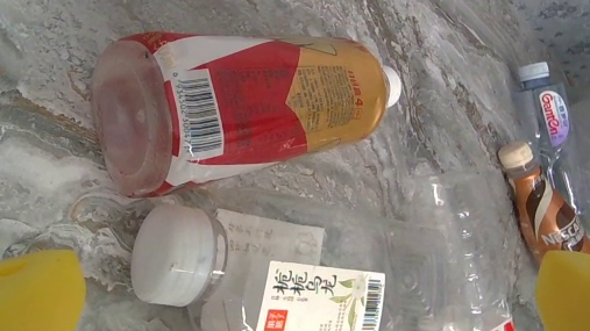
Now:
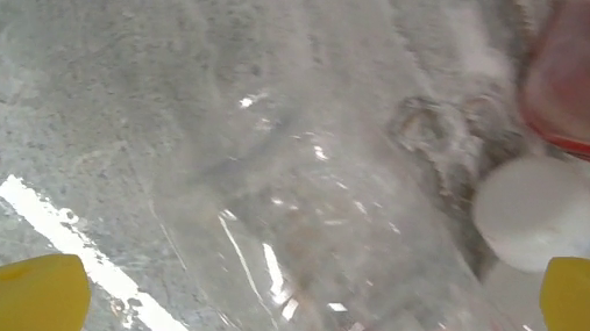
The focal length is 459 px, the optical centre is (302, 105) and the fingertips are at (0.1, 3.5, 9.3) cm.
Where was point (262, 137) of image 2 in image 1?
out of view
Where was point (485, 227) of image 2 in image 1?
[137, 291]
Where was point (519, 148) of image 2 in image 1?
[145, 208]
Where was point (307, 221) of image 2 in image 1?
out of view
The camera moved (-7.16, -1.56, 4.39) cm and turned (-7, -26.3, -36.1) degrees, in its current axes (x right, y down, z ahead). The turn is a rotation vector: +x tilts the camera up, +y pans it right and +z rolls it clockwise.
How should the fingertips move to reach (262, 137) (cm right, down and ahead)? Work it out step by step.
In image 1: out of view, so can't triangulate
Depth ~ 15.5 cm
Right of the camera = (x - centre x) * depth / focal length = (262 - 302) * 15.5 / 459 = -1.4 cm
Down from the camera = (y - centre y) * depth / focal length = (137 - 105) * 15.5 / 459 = 1.1 cm
Offset = (right, down, depth) - fingertips = (-1.4, 1.1, 15.5) - (0.1, 3.5, 9.3) = (-1.5, -2.4, 6.2) cm
Would the fingertips close on that exact spot? no
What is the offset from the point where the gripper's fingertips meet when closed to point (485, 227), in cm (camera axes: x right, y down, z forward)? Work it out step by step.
In image 1: (137, 291)
Lens distortion: small
With the camera's turn undone = (137, 291) rotated by (7, 26.3, 36.1) degrees = (292, 162)
Disparity in x = 292 - 485 = -193 px
Pixels from centre = 292 - 302 = -10 px
Depth = (focal length * move right - pixels from centre * move ahead) / disparity = (459 * (-7.16) - (-10) * 4.39) / (-193) = (-3286.44 - (-43.9)) / (-193) = -3242.54 / (-193) = 16.8 cm
Right of the camera = (x - centre x) * depth / focal length = (485 - 302) * 16.8 / 459 = 6.7 cm
Down from the camera = (y - centre y) * depth / focal length = (227 - 105) * 16.8 / 459 = 4.5 cm
Offset = (right, down, depth) - fingertips = (6.7, 4.5, 16.8) - (0.1, 3.5, 9.3) = (6.6, 1.0, 7.5) cm
Would the fingertips close on that exact spot? no
